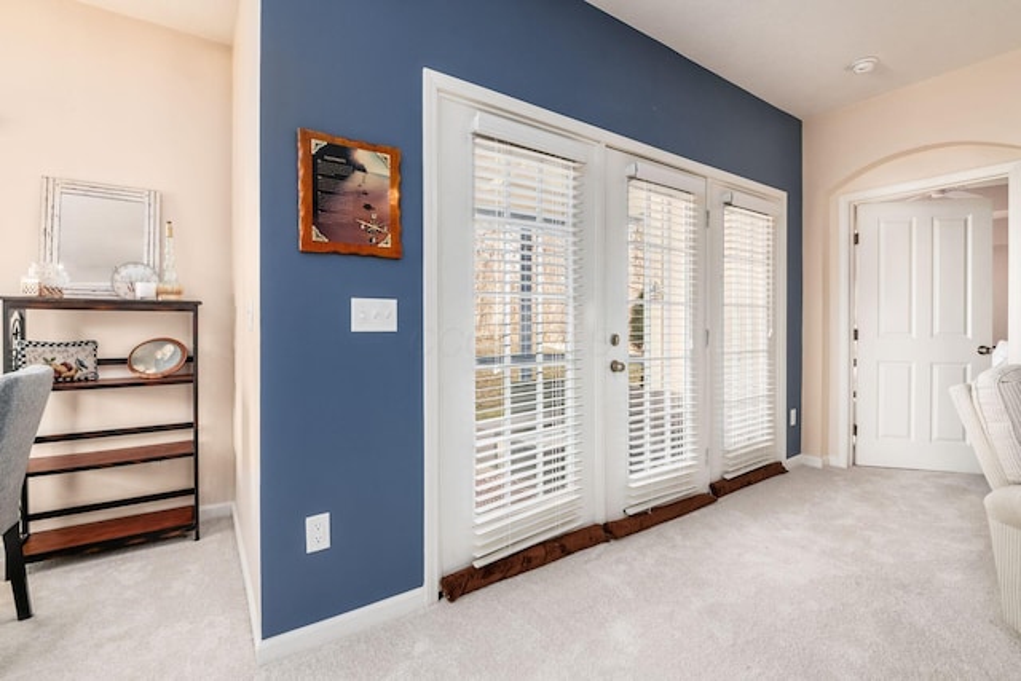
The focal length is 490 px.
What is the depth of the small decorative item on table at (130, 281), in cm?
248.6
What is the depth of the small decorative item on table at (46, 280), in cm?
223.8
